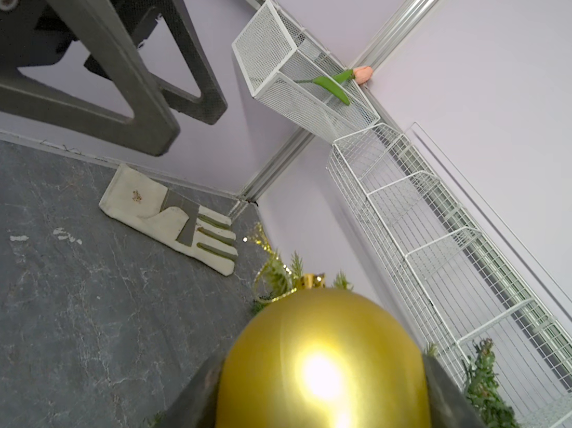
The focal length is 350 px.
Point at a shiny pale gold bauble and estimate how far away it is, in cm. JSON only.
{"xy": [321, 403], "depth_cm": 6.7}
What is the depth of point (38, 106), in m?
0.112
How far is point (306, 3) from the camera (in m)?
0.649
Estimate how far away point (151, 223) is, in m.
0.610
